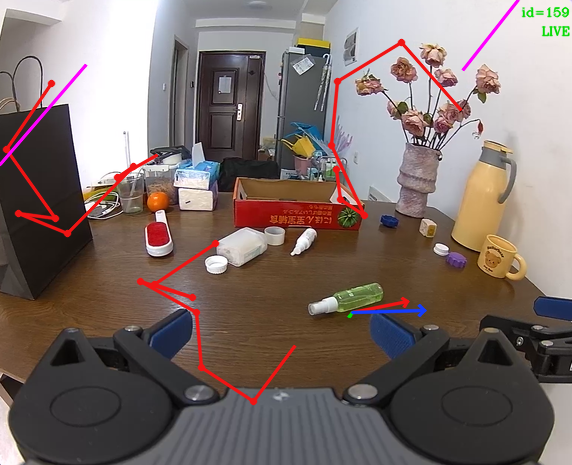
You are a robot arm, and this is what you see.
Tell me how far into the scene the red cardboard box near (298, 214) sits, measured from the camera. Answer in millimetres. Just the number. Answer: 693
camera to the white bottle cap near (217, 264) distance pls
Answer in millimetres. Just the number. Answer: 500
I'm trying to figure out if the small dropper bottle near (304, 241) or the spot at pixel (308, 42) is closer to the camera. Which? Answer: small dropper bottle near (304, 241)
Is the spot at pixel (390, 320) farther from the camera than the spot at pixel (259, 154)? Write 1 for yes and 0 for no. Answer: 0
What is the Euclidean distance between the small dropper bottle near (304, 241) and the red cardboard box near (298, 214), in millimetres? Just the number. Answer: 118
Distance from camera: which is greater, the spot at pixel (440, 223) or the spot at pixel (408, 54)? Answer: spot at pixel (408, 54)
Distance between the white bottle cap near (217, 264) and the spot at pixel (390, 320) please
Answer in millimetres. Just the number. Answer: 420
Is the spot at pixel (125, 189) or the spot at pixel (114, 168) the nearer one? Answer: spot at pixel (125, 189)
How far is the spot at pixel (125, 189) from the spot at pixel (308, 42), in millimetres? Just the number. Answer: 3241
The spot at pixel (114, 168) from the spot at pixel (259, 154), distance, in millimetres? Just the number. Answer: 2688
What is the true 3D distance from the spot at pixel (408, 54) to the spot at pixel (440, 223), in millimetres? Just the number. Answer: 1088
